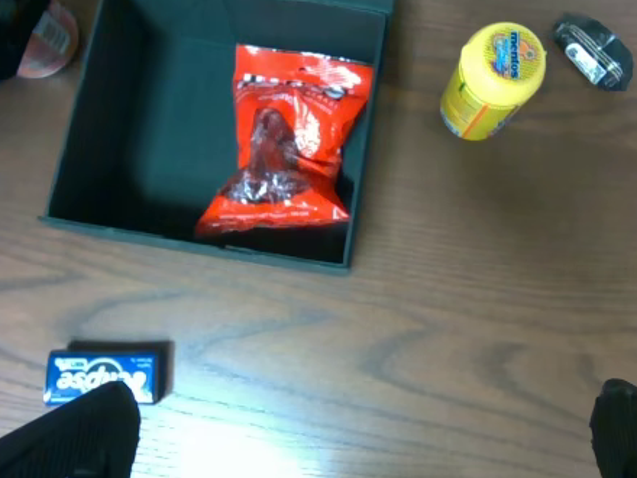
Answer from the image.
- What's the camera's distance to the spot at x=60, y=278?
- The camera is separated from the spot at x=60, y=278 by 38.5 cm.
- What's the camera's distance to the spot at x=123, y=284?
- The camera is separated from the spot at x=123, y=284 by 38.2 cm.
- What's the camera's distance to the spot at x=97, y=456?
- The camera is separated from the spot at x=97, y=456 by 8.6 cm.
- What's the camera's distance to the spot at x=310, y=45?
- The camera is separated from the spot at x=310, y=45 by 37.6 cm.
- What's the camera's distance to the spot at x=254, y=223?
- The camera is separated from the spot at x=254, y=223 by 33.5 cm.
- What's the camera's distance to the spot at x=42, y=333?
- The camera is separated from the spot at x=42, y=333 by 37.9 cm.
